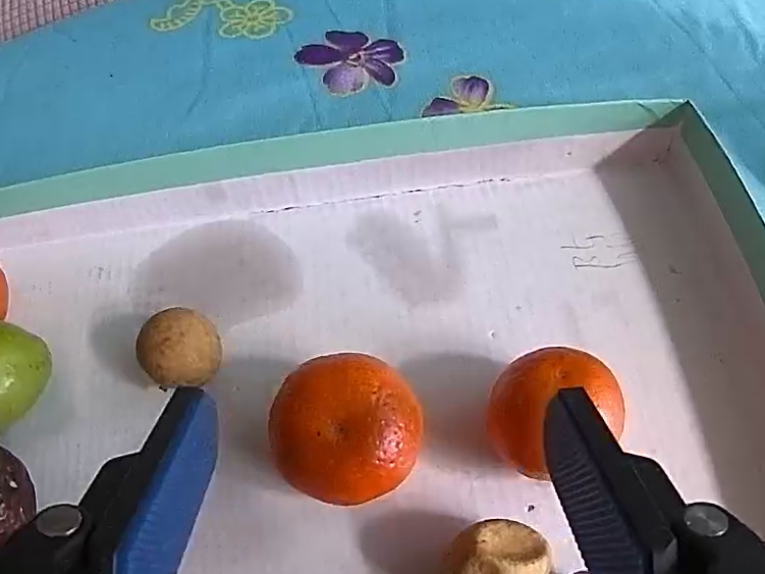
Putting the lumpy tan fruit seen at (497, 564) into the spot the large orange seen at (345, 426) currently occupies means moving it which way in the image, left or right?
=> Left.
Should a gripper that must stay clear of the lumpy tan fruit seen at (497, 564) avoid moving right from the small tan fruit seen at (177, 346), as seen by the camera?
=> Yes.
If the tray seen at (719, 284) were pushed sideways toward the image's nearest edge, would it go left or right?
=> Right.
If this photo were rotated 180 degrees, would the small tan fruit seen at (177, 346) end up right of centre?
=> Yes.
